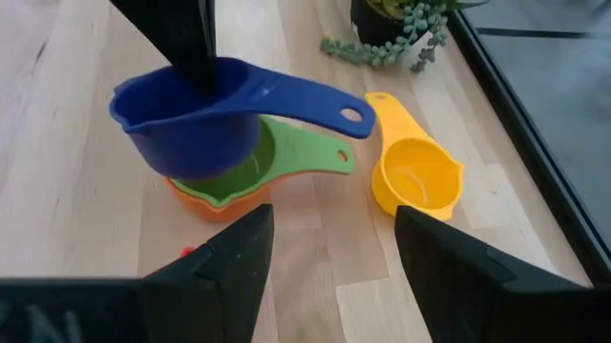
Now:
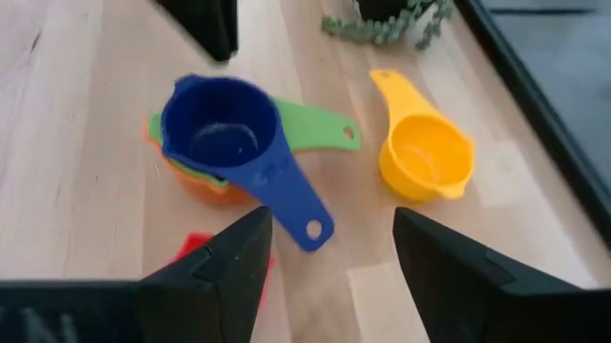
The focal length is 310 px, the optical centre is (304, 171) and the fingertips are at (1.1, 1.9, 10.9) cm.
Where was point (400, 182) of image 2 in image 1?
[391, 204]
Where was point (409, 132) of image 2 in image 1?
[401, 155]
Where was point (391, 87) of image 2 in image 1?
[386, 110]
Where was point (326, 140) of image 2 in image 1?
[320, 162]
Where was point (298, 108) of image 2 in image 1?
[294, 131]
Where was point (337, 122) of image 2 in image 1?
[332, 145]
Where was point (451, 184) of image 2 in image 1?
[440, 206]
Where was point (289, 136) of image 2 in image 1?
[285, 158]
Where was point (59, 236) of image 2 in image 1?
[57, 243]
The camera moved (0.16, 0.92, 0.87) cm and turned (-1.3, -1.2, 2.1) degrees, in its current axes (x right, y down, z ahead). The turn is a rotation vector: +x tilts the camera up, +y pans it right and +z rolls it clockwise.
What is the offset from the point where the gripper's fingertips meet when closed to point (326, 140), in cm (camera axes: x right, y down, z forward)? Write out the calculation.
Same point in image 1: (320, 162)
Lens distortion: small
With the camera's turn undone = (320, 162) rotated by (1.3, 1.2, -2.1) degrees = (326, 154)
Shift in y = 154 - 140 = 14 px
Pixels from centre = 154 - 171 = -17 px
Depth = (focal length × move down - pixels from centre × move ahead) / shift = (310 × 0.92 - (-17) × 0.87) / 14 = (285.2 - (-14.79)) / 14 = 299.99 / 14 = 21.4 cm
Right of the camera = (x - centre x) × depth / focal length = (326 - 304) × 21.4 / 310 = 1.5 cm
Down from the camera = (y - centre y) × depth / focal length = (140 - 171) × 21.4 / 310 = -2.1 cm
From the fingertips = (right, down, depth) - fingertips = (1.5, -2.1, 21.4) - (1.1, 1.9, 10.9) = (0.4, -4.0, 10.5) cm
Between the fingers? no
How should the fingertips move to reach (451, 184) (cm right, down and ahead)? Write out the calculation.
Same point in image 1: (440, 206)
Lens distortion: small, but there's too little parallax to triangulate reliably
Depth ≈ 24.4 cm
Right of the camera = (x - centre x) × depth / focal length = (451 - 304) × 24.4 / 310 = 11.6 cm
Down from the camera = (y - centre y) × depth / focal length = (184 - 171) × 24.4 / 310 = 1.0 cm
From the fingertips = (right, down, depth) - fingertips = (11.6, 1.0, 24.4) - (1.1, 1.9, 10.9) = (10.5, -0.9, 13.5) cm
Between the fingers? no
